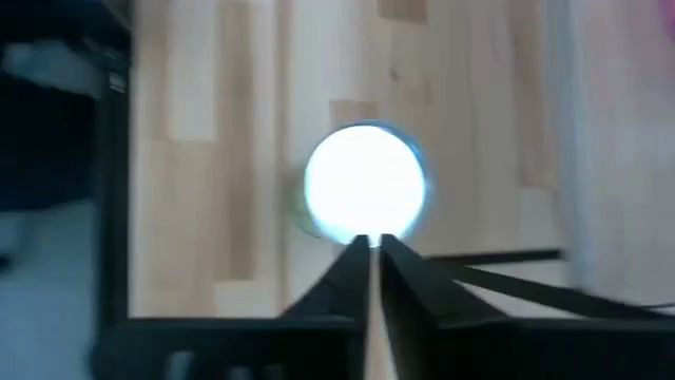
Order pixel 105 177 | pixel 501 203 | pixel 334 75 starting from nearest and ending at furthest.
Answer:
pixel 105 177 → pixel 334 75 → pixel 501 203

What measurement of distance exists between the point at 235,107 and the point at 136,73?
0.218 feet

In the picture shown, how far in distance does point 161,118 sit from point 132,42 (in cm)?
5.4

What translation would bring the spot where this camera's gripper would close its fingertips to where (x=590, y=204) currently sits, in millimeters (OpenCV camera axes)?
(97, -13, 38)

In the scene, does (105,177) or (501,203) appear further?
(501,203)

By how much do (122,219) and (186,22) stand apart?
14.1 centimetres

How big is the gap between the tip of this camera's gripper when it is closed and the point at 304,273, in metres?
0.15

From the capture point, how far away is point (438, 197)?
0.29 metres

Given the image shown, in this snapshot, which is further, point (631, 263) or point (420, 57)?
point (420, 57)

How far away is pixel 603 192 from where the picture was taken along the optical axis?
149 millimetres

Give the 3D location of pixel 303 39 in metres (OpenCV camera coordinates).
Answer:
(-0.029, -0.116, 0.261)

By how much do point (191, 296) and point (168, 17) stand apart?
0.19 m

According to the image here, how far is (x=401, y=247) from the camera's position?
93mm

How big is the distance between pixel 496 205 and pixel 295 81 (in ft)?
0.66

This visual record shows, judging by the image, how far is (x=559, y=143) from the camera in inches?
12.89

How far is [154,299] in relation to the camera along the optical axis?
0.22 metres

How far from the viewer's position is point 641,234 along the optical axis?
154 mm

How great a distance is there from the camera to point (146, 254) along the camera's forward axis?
22.3 cm

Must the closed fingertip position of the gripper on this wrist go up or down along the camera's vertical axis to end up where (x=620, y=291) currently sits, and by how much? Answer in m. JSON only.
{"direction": "down", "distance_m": 0.026}

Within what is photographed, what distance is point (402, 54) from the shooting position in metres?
0.28

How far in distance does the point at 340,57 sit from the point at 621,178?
0.20 meters

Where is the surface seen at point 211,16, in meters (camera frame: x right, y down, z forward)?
(-0.093, -0.125, 0.243)

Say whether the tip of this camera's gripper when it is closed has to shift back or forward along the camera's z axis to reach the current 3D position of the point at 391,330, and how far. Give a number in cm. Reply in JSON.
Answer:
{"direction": "back", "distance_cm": 2.4}

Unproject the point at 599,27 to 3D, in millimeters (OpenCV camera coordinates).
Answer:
(118, -74, 155)

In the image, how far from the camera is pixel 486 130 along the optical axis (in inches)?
11.99

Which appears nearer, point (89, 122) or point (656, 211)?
point (656, 211)

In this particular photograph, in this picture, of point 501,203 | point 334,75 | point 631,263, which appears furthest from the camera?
point 501,203
